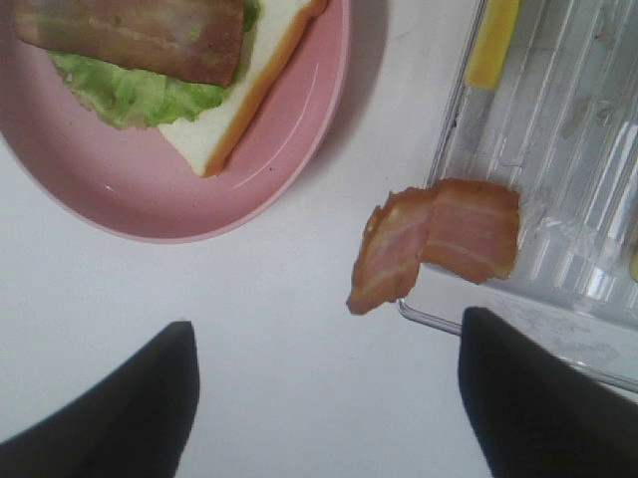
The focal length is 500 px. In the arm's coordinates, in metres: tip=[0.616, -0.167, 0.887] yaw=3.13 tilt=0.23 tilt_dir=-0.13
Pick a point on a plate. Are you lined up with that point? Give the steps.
Plate: at (125, 181)
Spot straight below the gripper: (346, 276)
Offset right in the picture ≈ -0.142 m
Offset up in the picture ≈ -0.004 m
Picture right, in the arm's axes = (cos(yaw), sin(yaw)) = (cos(3.13), sin(3.13)) = (-1.000, 0.012)
Picture up, in the arm's axes = (-sin(yaw), cos(yaw)) = (-0.012, -1.000)
Move = offset right * picture right + offset up * picture up = -0.142 * (-1.000, 0.012) + (-0.004) * (-0.012, -1.000) = (0.142, 0.002) m
Target = tip + move = (0.616, -0.167) + (0.142, 0.002) = (0.758, -0.165) m
Distance to move = sqrt(0.142^2 + 0.002^2) = 0.142 m
Lined up (within 0.02 m)? 0.142 >= 0.02, so no
